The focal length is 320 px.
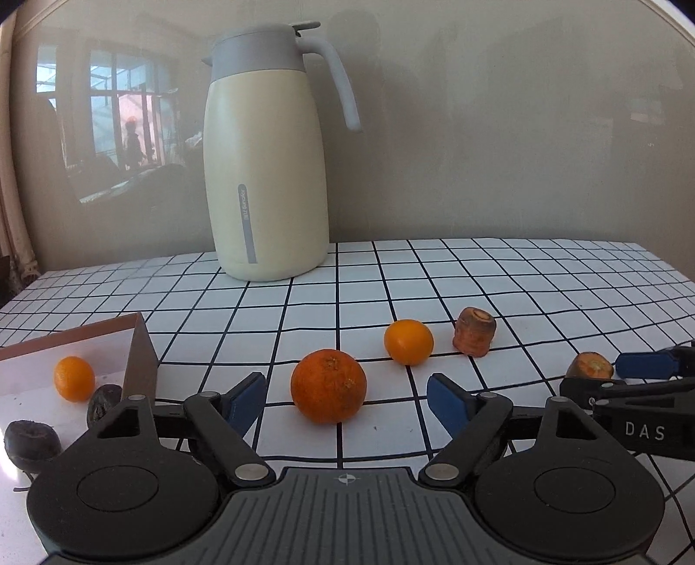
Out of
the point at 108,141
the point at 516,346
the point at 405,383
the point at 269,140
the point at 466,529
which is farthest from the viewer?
the point at 108,141

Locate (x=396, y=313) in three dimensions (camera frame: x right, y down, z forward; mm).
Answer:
(42, 11, 275)

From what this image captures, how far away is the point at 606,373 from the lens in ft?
0.490

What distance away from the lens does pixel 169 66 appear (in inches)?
12.64

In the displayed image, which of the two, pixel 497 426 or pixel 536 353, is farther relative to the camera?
pixel 536 353

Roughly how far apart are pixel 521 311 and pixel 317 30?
1.361ft

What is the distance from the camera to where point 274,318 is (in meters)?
0.275

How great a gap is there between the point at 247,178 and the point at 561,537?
31.6 centimetres

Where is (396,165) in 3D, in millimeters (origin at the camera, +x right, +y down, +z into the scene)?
(66, -180, 408)

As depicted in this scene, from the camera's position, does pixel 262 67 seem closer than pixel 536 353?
No

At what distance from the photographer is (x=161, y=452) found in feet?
0.200

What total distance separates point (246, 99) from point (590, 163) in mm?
518

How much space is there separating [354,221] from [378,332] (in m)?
0.234

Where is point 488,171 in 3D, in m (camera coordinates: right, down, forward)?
(0.202, -0.184, 0.409)

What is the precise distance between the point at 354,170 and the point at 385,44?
0.606ft

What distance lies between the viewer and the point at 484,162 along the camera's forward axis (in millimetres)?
403

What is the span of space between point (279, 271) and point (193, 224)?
0.691 ft

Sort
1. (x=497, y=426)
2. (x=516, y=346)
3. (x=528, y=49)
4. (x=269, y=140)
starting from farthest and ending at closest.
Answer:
(x=528, y=49) → (x=269, y=140) → (x=516, y=346) → (x=497, y=426)

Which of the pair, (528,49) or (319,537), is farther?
(528,49)

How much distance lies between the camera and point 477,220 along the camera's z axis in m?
0.444

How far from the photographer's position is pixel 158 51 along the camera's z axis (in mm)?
306

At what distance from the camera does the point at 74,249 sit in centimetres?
44.1

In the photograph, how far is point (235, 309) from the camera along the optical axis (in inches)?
11.47
